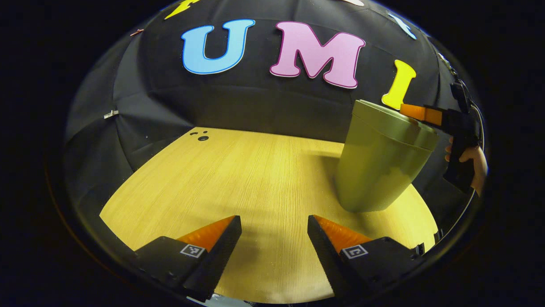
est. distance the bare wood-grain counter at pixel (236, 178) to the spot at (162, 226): 0.273 meters
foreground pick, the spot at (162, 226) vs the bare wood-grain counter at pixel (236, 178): The spot at (162, 226)
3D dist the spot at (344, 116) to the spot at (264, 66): 0.406 meters
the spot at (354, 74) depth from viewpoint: 0.400 meters
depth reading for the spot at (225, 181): 0.400 meters
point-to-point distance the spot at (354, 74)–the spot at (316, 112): 0.258 meters
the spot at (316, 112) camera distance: 0.573 meters
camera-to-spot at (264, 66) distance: 0.450 meters
